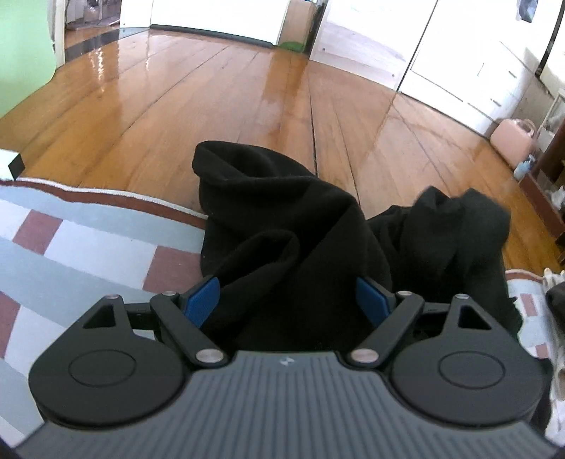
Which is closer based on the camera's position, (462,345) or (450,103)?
(462,345)

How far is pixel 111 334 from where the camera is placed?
6.3 centimetres

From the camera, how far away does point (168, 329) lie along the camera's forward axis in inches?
2.93

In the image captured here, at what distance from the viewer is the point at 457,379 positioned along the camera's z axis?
48 millimetres

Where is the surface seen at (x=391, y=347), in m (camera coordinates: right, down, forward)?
(0.030, 0.033, 0.067)

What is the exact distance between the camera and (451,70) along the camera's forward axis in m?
0.92

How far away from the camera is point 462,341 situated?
0.06 m

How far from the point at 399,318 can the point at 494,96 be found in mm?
1573

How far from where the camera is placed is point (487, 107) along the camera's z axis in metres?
1.00

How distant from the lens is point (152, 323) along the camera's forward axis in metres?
0.09

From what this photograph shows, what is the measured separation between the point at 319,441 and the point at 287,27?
139.9 centimetres

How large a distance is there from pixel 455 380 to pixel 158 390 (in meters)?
0.07

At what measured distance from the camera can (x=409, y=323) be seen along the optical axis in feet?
0.26

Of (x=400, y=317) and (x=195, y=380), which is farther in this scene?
(x=400, y=317)

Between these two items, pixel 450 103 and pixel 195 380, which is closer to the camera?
pixel 195 380

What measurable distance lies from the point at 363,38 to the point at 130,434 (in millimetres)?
1316

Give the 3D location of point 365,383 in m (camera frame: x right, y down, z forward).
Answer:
(0.018, 0.035, 0.053)

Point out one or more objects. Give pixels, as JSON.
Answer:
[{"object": "checked rug", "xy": [71, 240]}, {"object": "black garment", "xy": [293, 247]}, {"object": "wood floor", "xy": [219, 106]}]
